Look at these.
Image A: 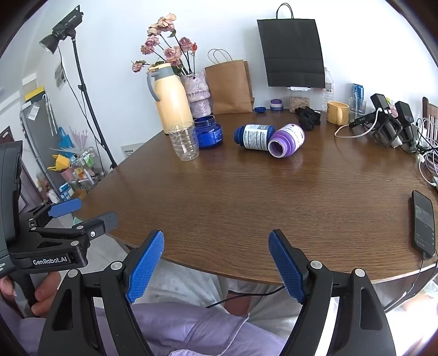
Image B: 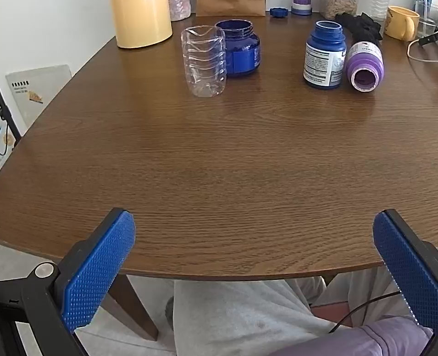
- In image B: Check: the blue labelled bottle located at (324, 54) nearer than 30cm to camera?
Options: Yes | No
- No
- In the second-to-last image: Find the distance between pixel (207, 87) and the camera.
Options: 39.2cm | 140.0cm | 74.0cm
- 74.0cm
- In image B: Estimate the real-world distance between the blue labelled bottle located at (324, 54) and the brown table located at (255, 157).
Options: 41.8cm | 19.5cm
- 19.5cm
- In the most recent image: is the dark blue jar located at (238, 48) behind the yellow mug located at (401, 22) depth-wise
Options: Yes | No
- No
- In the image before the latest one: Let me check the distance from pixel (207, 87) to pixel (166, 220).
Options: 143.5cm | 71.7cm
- 71.7cm
